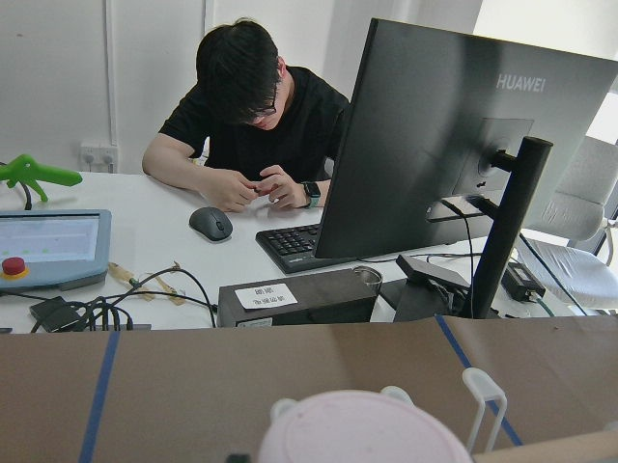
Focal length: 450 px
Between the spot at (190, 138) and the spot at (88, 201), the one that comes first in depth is the spot at (88, 201).
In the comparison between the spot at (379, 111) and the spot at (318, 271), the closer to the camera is the spot at (379, 111).
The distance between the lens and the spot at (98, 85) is 2082 millimetres.
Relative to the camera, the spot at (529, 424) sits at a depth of 465 millimetres.
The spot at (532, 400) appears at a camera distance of 497 millimetres.
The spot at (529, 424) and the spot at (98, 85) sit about 2205 millimetres from each other.
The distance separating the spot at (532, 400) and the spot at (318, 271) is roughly 435 millimetres.
